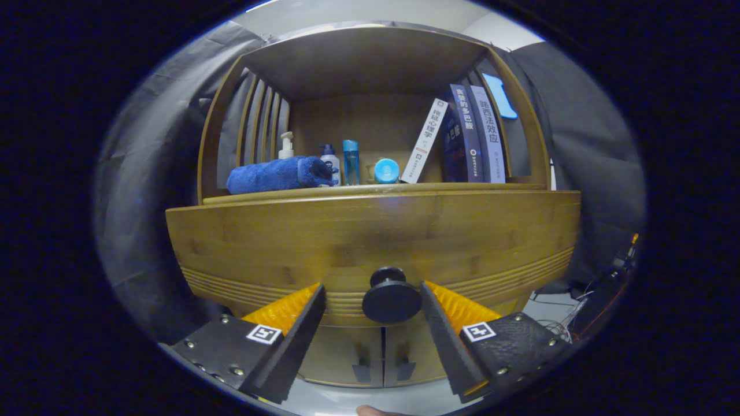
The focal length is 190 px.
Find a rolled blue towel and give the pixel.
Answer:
(277, 174)

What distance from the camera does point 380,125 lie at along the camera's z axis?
52.5cm

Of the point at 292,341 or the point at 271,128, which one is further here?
the point at 271,128

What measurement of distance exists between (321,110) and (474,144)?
0.480 m

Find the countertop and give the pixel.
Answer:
(370, 189)

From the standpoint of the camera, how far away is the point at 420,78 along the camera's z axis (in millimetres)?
393

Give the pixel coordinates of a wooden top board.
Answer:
(364, 58)

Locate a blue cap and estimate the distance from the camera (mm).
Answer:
(386, 171), 222 mm

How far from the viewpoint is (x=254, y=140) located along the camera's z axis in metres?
0.330

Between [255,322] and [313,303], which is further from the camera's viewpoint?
[313,303]

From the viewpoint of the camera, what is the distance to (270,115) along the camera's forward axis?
38.0cm

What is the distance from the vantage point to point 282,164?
24.9cm

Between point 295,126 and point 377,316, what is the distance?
0.630 meters

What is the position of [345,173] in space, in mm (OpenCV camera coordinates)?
(-77, -128, 481)

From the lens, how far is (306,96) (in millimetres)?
470

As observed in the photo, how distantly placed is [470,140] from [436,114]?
0.112 m

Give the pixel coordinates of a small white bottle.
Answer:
[329, 162]

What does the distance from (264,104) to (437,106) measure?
0.441 metres

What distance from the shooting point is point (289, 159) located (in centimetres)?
25.7

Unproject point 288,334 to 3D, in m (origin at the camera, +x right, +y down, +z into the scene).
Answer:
(-0.044, 0.069, 0.070)

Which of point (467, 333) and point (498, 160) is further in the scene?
point (498, 160)

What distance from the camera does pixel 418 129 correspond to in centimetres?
52.8

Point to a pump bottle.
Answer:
(285, 145)
